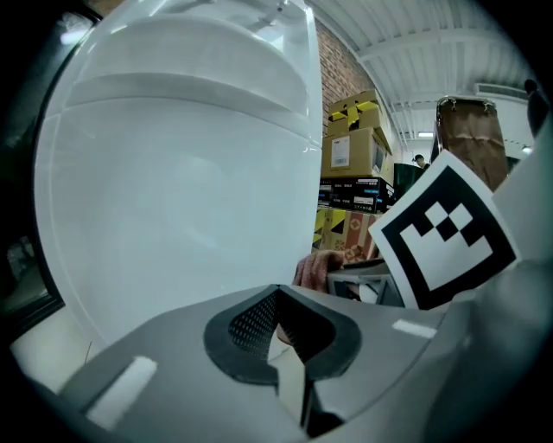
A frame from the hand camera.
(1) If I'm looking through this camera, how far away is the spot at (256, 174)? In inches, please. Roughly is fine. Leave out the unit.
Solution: 4
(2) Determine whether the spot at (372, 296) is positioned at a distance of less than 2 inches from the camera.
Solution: no
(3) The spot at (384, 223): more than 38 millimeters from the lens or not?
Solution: yes
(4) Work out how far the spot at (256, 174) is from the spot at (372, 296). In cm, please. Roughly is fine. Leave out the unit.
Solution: 13
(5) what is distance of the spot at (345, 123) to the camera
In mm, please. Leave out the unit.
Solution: 523
